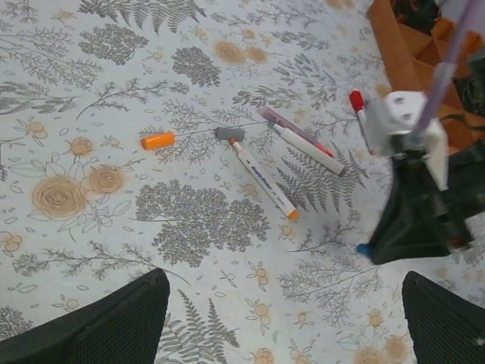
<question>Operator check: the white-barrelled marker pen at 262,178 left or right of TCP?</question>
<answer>Left, no doubt.</answer>
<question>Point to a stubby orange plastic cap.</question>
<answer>157,140</answer>
